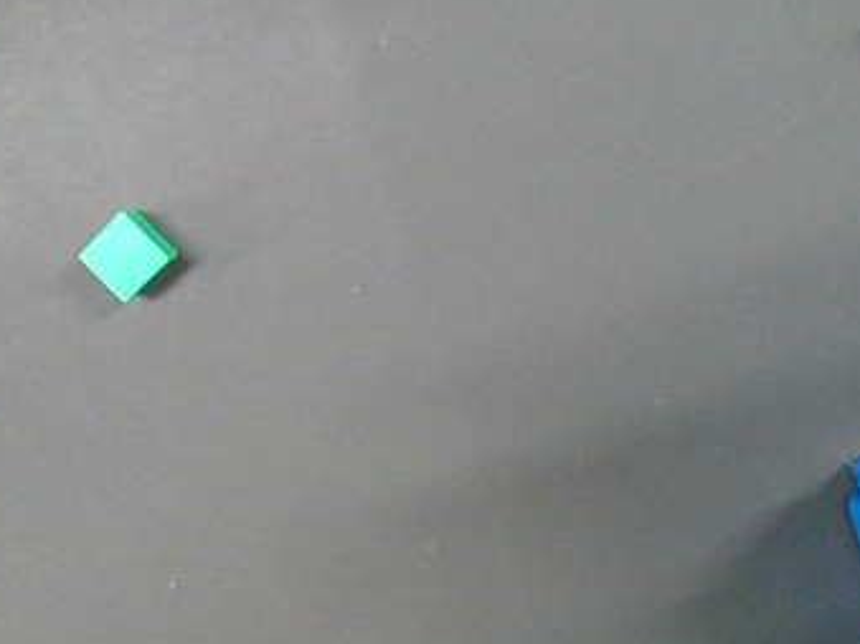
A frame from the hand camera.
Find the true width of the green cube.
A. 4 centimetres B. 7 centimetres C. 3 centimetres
A
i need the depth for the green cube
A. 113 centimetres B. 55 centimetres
B
